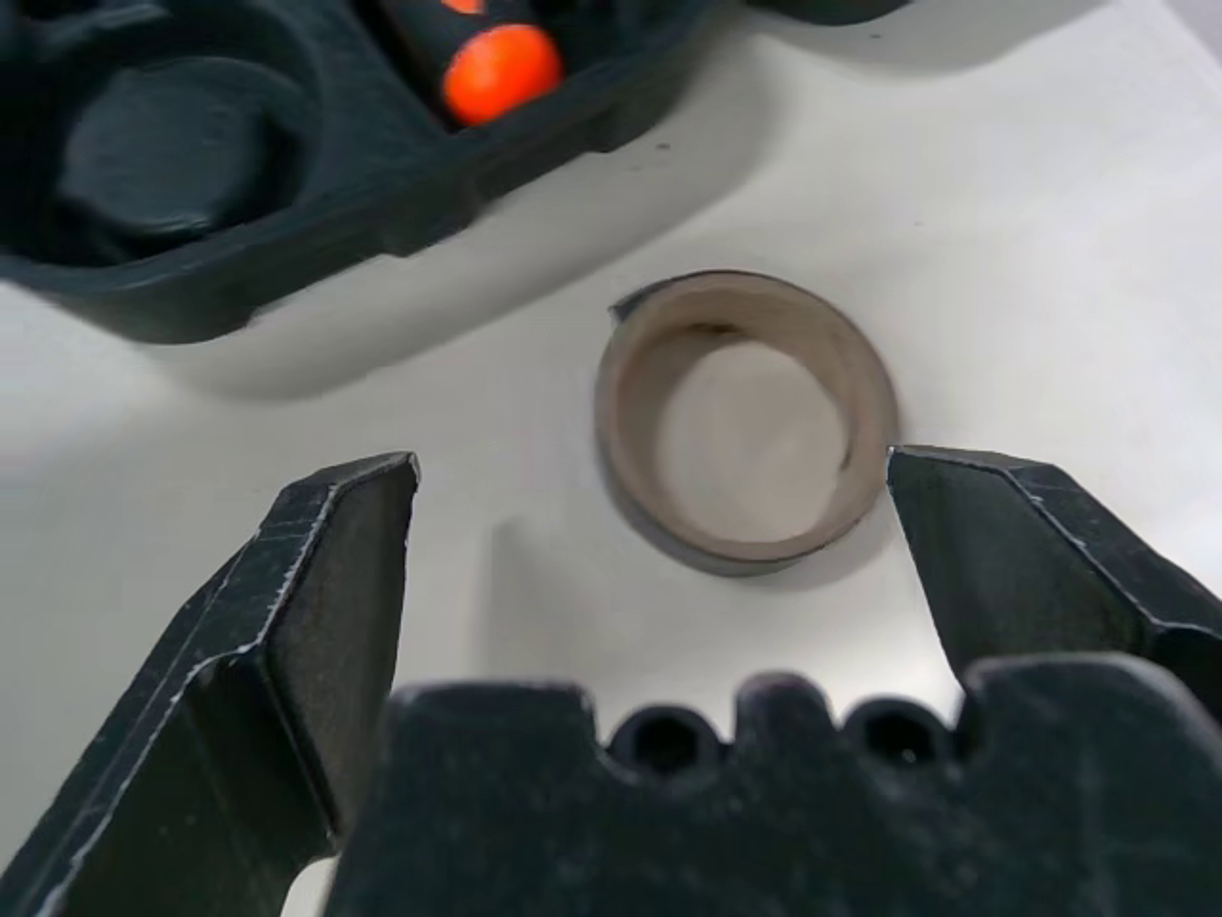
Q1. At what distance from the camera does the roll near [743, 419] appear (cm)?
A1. ~14.2 cm.

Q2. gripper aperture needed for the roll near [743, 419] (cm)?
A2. ~5.6 cm.

